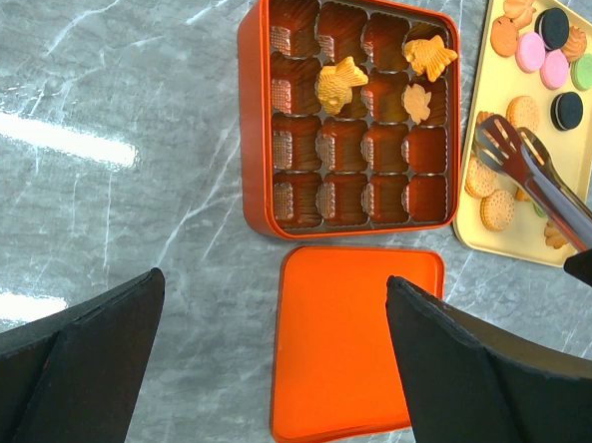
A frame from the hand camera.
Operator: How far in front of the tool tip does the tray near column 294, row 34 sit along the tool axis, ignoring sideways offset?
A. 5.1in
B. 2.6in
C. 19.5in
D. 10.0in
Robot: D
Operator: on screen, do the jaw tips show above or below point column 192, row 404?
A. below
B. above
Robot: B
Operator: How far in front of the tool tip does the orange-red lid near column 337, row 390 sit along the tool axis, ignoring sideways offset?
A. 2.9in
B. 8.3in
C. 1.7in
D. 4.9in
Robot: C
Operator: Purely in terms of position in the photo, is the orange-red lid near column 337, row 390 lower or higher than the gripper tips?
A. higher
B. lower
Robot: B
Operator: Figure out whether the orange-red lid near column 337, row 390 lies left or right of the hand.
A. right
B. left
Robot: A
